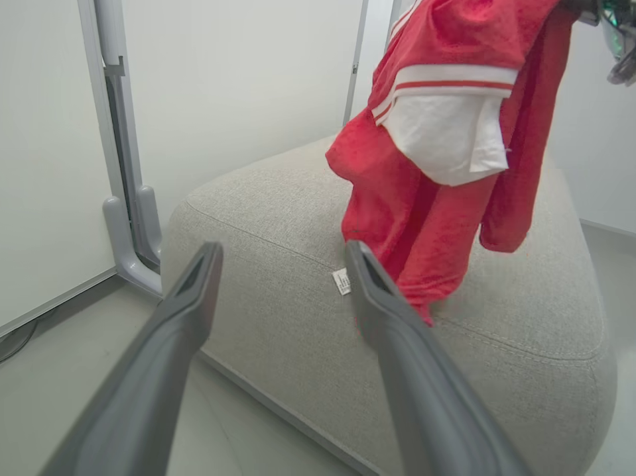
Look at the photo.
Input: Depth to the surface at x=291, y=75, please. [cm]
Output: It's about 103.4 centimetres away.
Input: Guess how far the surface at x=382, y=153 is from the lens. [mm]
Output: Approximately 272 millimetres.
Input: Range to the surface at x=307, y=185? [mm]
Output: I'd say 463 millimetres.
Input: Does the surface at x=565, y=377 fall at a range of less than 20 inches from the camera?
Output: yes
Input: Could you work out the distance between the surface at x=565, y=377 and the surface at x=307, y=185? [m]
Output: About 0.344 metres.
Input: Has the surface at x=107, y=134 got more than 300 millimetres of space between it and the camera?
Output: yes
